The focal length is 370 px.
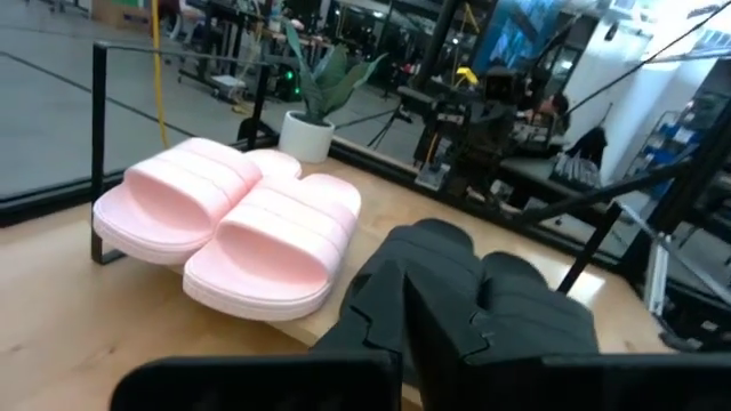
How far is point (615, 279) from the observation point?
67.5 cm

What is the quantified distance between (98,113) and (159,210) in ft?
0.282

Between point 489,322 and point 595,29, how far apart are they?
4919mm

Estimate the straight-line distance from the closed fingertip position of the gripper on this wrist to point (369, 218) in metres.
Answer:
0.461

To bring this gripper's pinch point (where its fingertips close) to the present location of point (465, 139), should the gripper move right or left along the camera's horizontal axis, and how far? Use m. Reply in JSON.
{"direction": "right", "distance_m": 0.138}

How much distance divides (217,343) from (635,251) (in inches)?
28.88

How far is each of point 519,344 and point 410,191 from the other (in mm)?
693

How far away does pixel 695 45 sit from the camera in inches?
143.79

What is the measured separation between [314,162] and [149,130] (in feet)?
7.962

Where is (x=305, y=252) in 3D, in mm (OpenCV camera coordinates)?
(-47, 32, 276)

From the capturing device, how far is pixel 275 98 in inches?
184.18

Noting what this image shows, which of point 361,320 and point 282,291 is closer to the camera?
point 361,320

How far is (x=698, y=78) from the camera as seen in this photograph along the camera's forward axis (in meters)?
3.690

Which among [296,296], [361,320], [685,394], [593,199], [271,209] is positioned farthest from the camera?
[593,199]

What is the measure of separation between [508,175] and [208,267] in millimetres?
926

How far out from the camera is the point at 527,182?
988mm

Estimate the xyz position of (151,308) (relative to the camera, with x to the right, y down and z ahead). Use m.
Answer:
(-0.170, 0.078, 0.288)

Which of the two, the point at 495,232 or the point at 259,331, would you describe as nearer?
the point at 259,331

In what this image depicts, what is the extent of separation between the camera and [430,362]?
0.254ft

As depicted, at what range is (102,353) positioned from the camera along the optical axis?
24.3 cm

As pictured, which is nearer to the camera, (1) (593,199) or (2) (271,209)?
(2) (271,209)

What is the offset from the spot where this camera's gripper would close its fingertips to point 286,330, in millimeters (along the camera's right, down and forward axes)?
(-68, 66, 150)

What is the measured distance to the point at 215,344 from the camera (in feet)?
0.909

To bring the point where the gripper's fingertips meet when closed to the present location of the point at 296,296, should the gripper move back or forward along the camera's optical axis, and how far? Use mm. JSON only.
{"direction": "forward", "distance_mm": 145}

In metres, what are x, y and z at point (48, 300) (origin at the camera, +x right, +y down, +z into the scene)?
(-0.233, 0.067, 0.267)

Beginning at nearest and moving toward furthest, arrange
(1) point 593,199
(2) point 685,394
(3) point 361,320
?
(2) point 685,394, (3) point 361,320, (1) point 593,199

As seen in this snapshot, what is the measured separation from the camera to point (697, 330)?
2.198 feet
